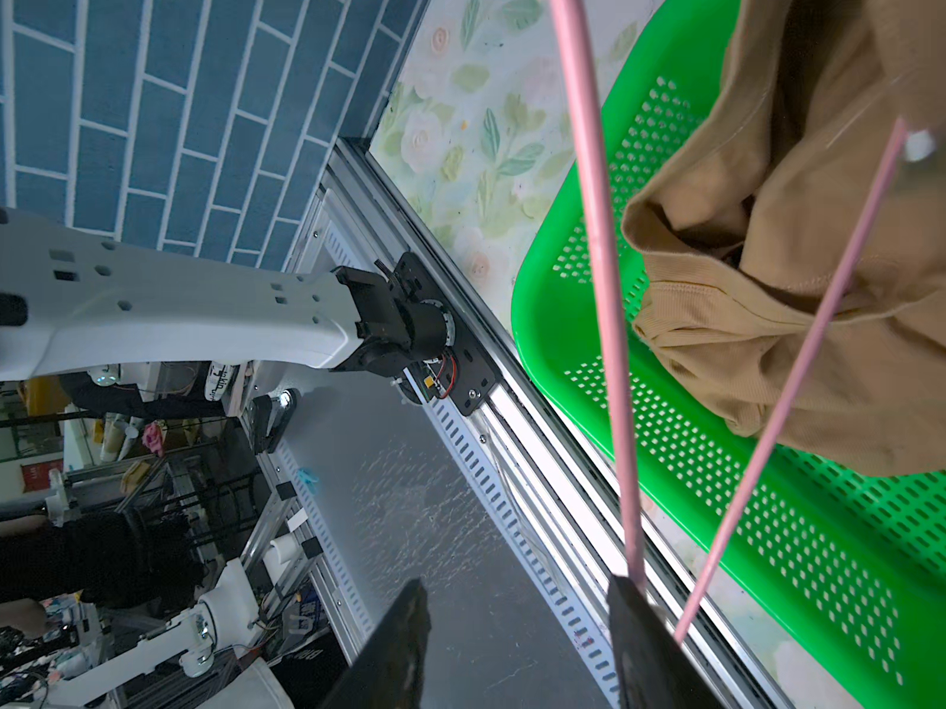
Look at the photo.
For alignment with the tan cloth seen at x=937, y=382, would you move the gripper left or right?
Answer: right
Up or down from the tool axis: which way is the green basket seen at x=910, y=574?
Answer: down
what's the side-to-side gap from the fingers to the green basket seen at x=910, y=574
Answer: 10.2 in right
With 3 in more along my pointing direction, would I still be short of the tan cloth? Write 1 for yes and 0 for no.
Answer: 1
